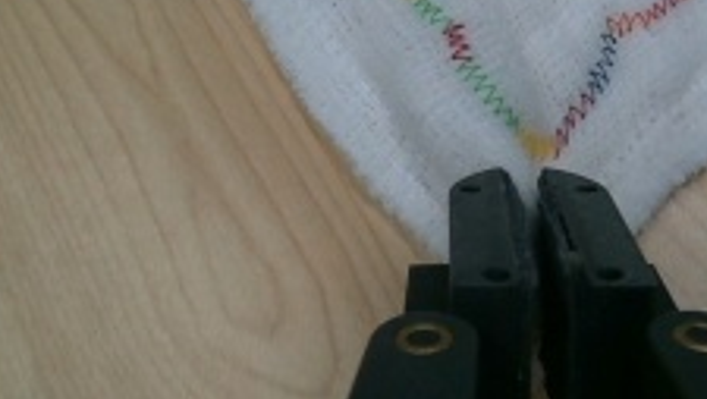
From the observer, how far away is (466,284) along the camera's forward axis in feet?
0.240

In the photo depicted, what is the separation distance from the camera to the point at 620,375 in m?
0.071

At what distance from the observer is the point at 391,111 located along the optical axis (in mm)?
107

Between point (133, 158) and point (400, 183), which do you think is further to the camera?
point (133, 158)

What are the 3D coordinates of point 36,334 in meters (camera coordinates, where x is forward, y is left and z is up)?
(0.122, 0.051, -0.022)

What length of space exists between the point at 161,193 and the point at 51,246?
0.020 metres

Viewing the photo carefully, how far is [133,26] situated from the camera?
0.471 ft

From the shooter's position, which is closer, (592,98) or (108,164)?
(592,98)

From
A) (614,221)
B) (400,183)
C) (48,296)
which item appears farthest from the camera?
(48,296)

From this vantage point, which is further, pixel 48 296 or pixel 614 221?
pixel 48 296

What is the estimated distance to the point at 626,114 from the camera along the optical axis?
0.099 metres

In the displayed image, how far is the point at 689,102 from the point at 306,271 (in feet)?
0.225

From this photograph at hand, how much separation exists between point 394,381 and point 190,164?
7.7 cm

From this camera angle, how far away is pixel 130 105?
13.6cm

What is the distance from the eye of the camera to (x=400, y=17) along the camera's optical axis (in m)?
0.119

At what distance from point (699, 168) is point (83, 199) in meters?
0.107

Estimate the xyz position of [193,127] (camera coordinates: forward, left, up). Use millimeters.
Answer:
(132, 29, 13)

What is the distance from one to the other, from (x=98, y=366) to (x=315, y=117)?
0.173 ft

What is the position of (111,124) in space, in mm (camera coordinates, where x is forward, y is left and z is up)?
(135, 44, 14)

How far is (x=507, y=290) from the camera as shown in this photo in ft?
0.237

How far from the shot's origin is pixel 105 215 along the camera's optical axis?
12.8 centimetres

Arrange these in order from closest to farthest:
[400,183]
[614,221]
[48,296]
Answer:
[614,221] → [400,183] → [48,296]

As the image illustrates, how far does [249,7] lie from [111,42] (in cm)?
3.0
